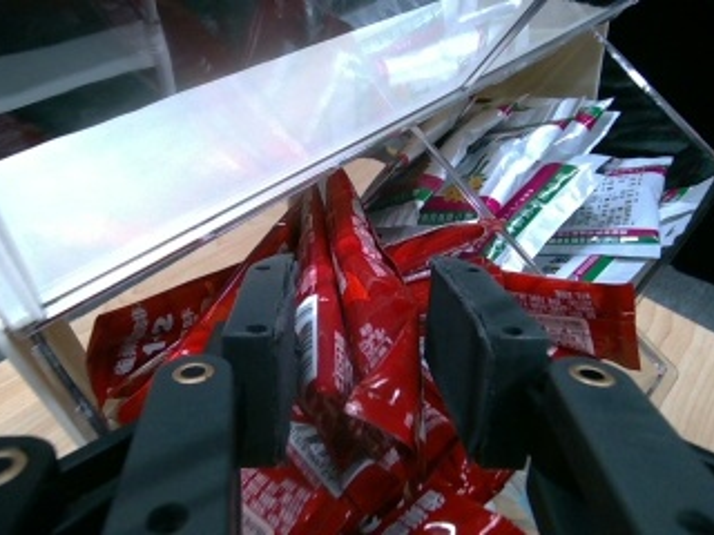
more distant: point (255, 409) or point (541, 39) ... point (541, 39)
point (541, 39) to point (364, 380) straight line ... 0.168 meters
point (599, 108) depth ... 0.230 meters
point (364, 380) vs point (177, 306) nearer camera ... point (364, 380)
nearest pick (point (451, 446), point (159, 308)) ... point (451, 446)
spatial distance point (177, 306) to point (599, 108) ... 0.206 meters
